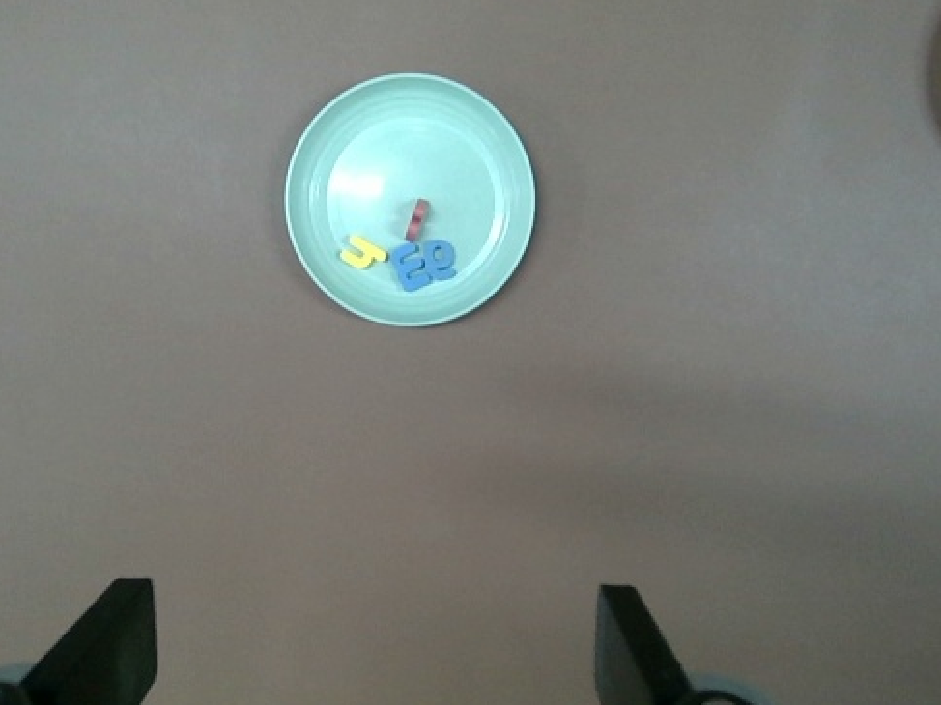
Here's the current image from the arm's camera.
Planning a pinch grasp on the round pale mint-green plate near <404, 138>: how wide is it?
0.198 m
